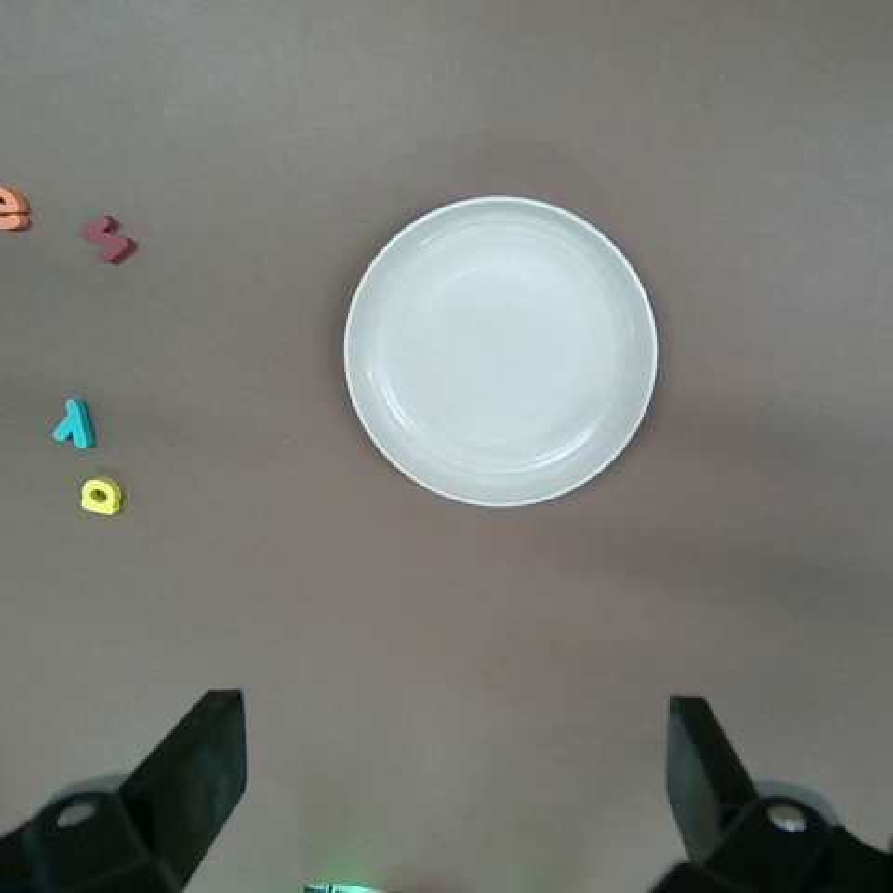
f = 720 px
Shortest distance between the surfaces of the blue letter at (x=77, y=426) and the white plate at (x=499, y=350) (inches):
7
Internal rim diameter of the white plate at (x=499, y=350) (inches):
7
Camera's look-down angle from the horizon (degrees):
71
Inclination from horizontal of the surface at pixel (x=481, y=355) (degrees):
1
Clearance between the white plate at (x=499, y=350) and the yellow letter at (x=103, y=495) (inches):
8
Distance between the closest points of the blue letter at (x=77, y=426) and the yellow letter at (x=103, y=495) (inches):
1
